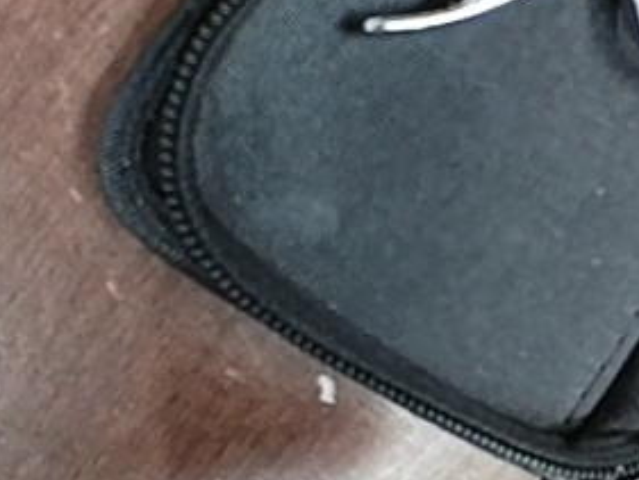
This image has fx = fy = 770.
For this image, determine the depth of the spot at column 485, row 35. 108 mm.
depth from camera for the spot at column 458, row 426 118 mm.
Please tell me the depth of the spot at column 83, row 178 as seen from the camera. 105 mm.
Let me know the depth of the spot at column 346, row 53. 105 mm.
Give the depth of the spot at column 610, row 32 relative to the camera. 111 mm.
